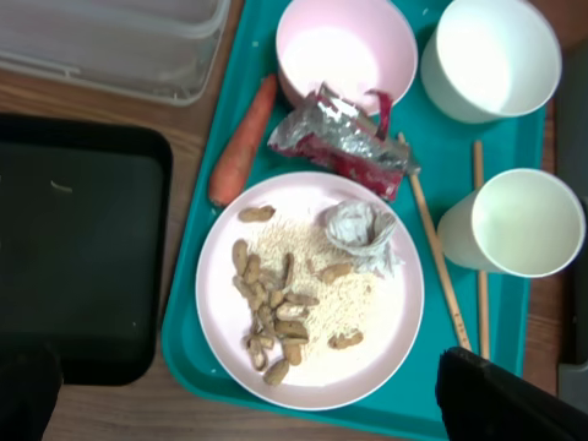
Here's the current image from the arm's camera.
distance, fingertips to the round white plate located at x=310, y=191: 25.3 centimetres
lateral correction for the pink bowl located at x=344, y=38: right by 8.6 centimetres
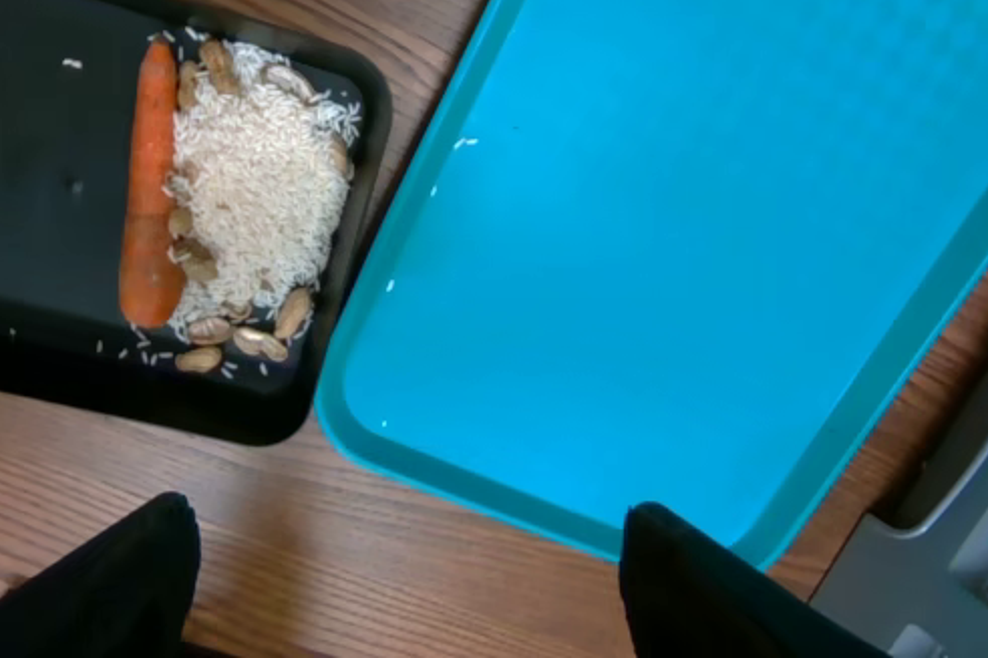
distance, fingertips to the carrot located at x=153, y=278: 23.3 centimetres
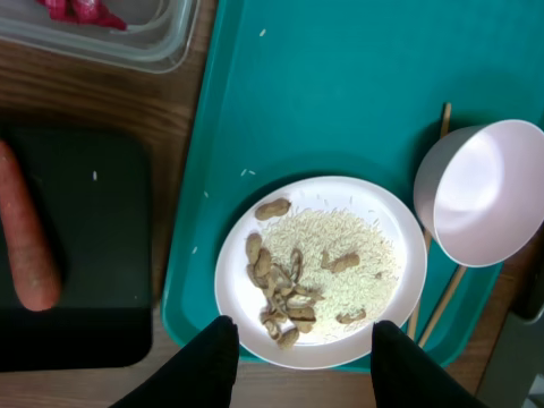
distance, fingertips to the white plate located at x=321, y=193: 21.6 centimetres
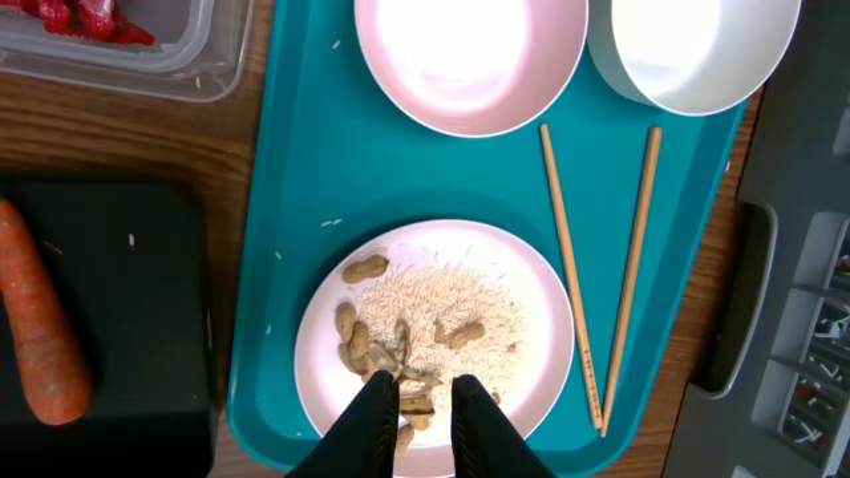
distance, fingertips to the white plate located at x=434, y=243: 18.6 centimetres
